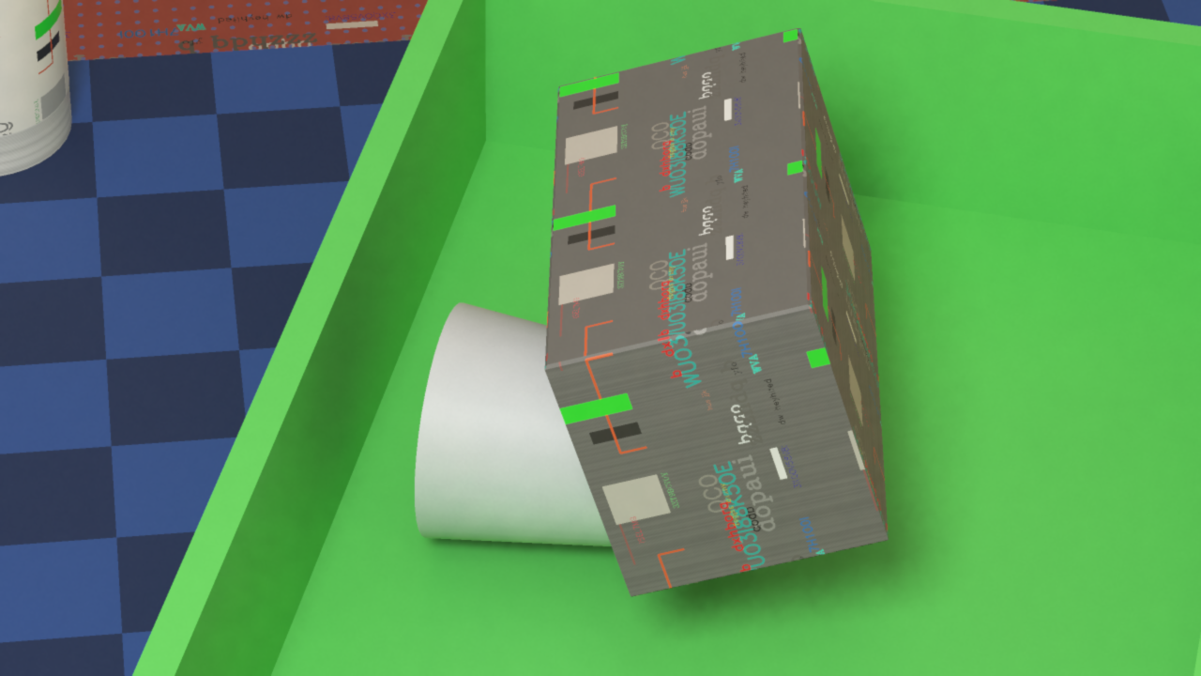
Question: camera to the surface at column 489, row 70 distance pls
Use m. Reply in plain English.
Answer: The distance from the camera to the surface at column 489, row 70 is 1.29 m.

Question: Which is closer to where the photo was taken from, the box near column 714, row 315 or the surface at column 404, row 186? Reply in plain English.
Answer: For the box near column 714, row 315 versus the surface at column 404, row 186, closer to the camera is the box near column 714, row 315.

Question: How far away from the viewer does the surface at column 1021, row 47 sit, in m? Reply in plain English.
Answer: The surface at column 1021, row 47 is at a depth of 1.25 m.

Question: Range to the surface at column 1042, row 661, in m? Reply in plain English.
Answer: The distance between the camera and the surface at column 1042, row 661 comes out to 1.14 m.

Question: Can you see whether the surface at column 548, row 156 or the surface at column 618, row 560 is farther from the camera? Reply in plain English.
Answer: Out of the surface at column 548, row 156 and the surface at column 618, row 560, the one further from the camera is the surface at column 548, row 156.

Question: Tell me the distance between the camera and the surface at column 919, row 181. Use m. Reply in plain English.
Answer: The distance between the lens and the surface at column 919, row 181 is 1.29 m.

